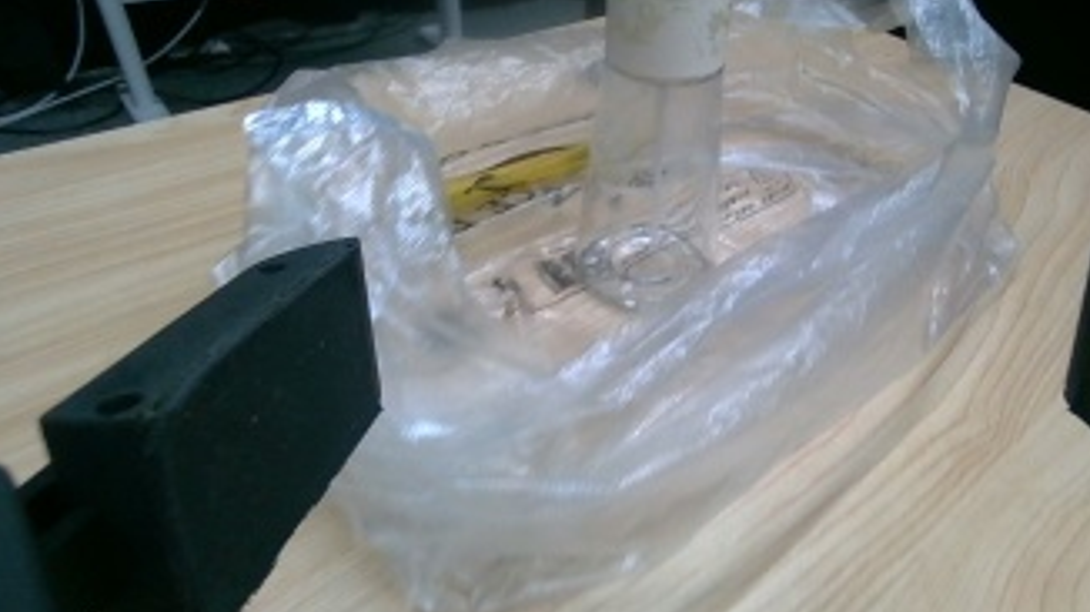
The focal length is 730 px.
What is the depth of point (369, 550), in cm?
21.5
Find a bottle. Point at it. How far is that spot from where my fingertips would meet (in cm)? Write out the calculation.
Where the fingertips would meet: at (710, 273), depth ≈ 11.4 cm
Bottle: at (646, 249), depth ≈ 29.6 cm
Ahead = object depth - fingertip depth = 29.6 - 11.4 = 18.2 cm
Right of the fingertips ≈ -1.1 cm
Down from the fingertips ≈ 0.2 cm
Straight-line distance = sqrt(ahead^2 + right^2 + down^2) = sqrt(18.2^2 + (-1.1)^2 + 0.2^2) = 18.2 cm
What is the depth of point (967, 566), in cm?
22.9
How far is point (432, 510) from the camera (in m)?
0.191
